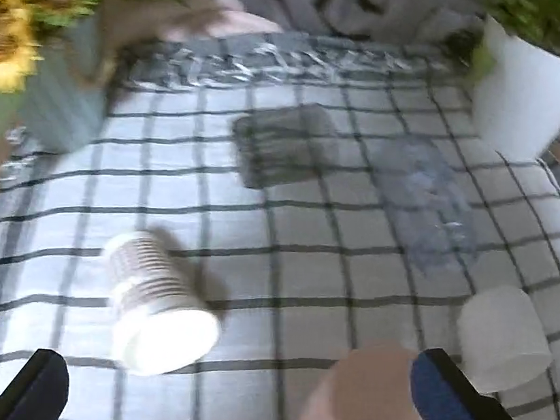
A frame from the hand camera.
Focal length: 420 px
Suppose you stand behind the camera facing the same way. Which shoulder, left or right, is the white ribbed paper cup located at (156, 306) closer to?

left

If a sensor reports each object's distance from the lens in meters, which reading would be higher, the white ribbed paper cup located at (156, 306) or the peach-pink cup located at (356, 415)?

the white ribbed paper cup

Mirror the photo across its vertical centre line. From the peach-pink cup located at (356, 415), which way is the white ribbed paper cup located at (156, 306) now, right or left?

right

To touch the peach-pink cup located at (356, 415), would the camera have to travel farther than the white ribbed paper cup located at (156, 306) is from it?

no

